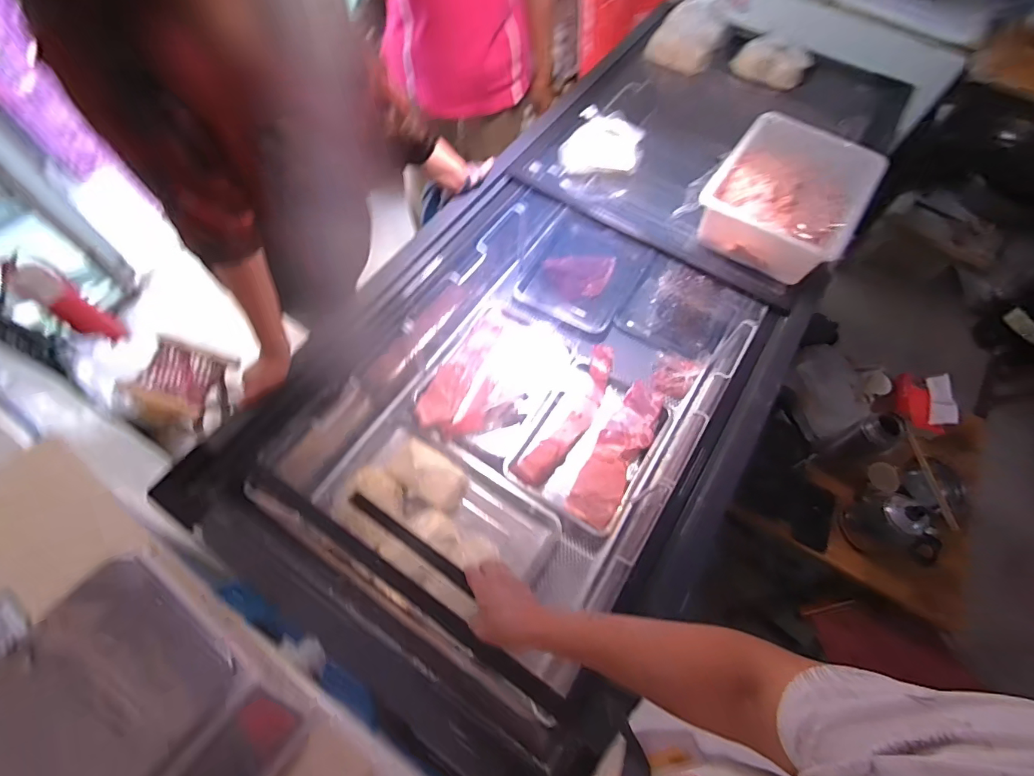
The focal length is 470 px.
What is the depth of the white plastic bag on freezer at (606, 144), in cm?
118.4
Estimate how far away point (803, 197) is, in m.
1.038
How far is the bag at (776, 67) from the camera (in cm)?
142.4
